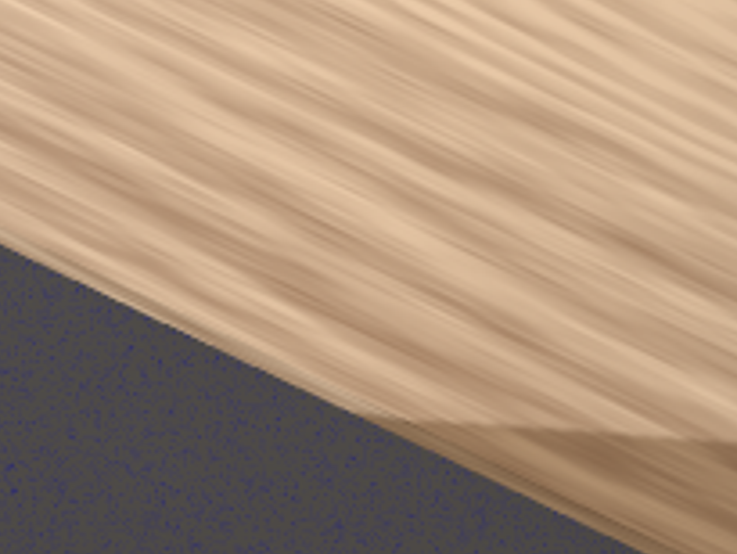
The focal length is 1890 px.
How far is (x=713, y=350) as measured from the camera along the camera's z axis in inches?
6.73

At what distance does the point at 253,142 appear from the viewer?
0.17m

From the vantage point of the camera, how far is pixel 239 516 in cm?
89.1

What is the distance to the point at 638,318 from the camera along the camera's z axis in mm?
170

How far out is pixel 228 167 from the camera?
165mm

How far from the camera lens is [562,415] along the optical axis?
171mm
